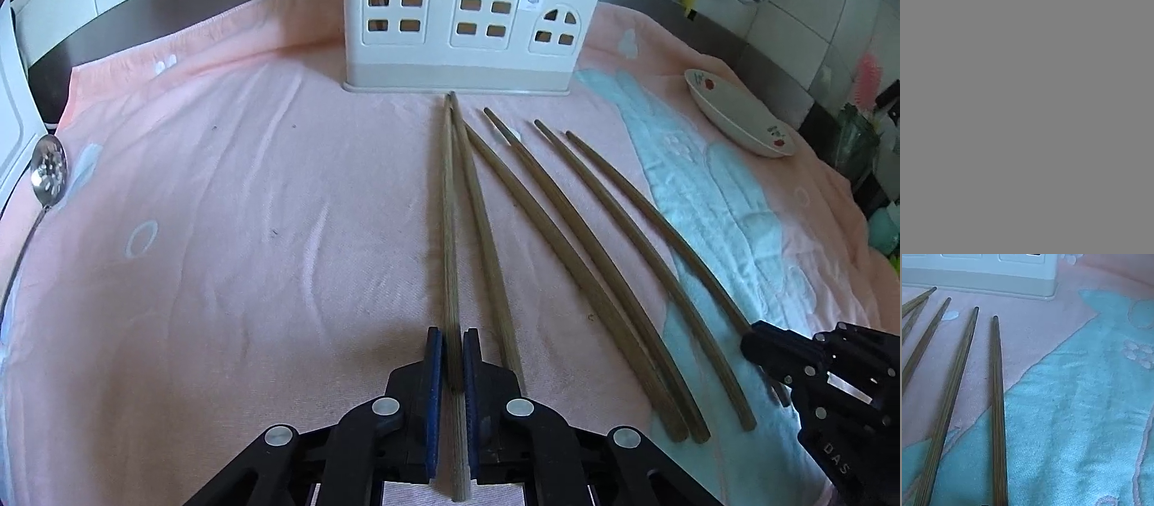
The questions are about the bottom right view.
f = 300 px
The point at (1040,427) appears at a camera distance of 0.165 meters.
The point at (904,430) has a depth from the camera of 0.154 meters.
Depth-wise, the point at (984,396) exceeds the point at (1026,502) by 0.053 meters.
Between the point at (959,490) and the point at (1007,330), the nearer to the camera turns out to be the point at (959,490).
